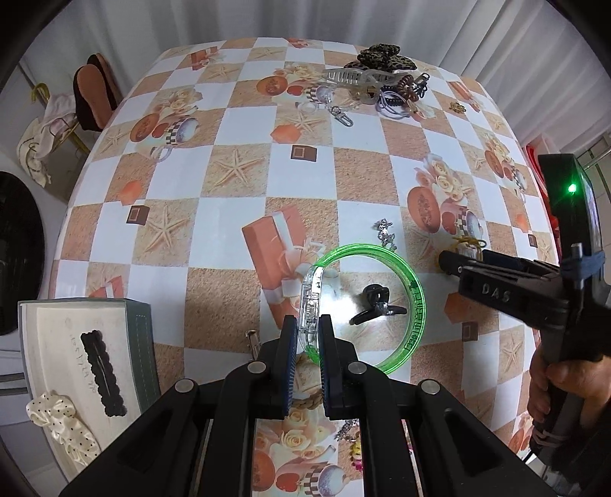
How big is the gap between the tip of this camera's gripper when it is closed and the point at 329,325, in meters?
0.027

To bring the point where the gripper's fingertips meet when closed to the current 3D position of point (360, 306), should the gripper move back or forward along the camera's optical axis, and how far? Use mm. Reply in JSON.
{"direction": "forward", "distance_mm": 57}

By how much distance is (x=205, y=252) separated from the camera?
0.607 ft

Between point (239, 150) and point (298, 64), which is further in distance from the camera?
point (298, 64)

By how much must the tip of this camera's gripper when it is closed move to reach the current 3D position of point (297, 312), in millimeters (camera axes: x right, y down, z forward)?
(-8, 5, 51)

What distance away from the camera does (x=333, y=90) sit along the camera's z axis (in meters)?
0.256

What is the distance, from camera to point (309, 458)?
0.149 meters

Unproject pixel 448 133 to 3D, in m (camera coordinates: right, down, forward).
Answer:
(0.203, -0.185, 0.262)

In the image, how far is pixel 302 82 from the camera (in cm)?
25.6

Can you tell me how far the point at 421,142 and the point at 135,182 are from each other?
13.29 inches

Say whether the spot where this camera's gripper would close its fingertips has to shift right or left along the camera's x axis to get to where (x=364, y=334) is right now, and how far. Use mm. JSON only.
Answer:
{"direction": "right", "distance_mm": 46}

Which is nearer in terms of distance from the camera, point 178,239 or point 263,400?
point 263,400

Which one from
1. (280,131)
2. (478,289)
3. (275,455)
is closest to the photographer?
(478,289)

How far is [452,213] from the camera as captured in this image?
223 millimetres

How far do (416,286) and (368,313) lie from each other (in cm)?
5.5

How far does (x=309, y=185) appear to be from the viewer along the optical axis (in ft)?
0.691

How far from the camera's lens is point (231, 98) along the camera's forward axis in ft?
0.774

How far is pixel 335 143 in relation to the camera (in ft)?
0.749

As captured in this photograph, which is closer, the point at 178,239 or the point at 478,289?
the point at 478,289

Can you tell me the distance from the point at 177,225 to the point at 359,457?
266mm

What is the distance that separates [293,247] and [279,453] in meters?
0.178

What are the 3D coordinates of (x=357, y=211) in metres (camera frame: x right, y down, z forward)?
(0.045, -0.045, 0.209)

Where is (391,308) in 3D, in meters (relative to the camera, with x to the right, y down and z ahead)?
(0.066, 0.037, 0.176)

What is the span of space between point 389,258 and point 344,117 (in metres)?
0.199

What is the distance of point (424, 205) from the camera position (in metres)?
0.220

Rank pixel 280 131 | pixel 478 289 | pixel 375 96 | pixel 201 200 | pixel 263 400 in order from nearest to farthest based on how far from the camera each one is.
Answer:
pixel 263 400 < pixel 478 289 < pixel 201 200 < pixel 280 131 < pixel 375 96
